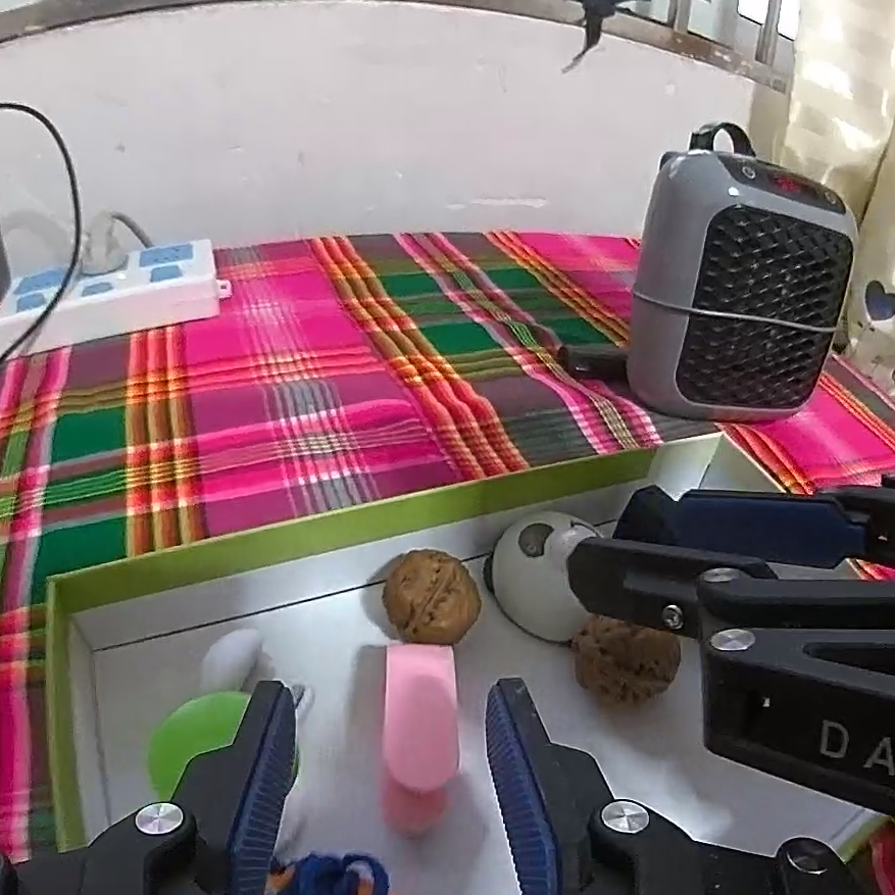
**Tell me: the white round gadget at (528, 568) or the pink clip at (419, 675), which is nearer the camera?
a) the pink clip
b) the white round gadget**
a) the pink clip

